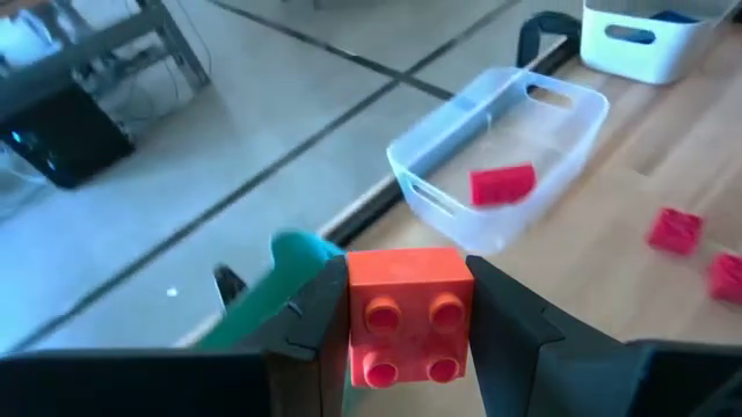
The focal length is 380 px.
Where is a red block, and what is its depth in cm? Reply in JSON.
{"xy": [503, 185], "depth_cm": 39.3}
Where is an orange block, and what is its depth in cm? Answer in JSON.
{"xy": [410, 283], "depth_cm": 9.2}
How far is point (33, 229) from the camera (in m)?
2.048
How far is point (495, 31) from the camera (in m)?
2.442
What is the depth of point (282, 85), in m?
2.528
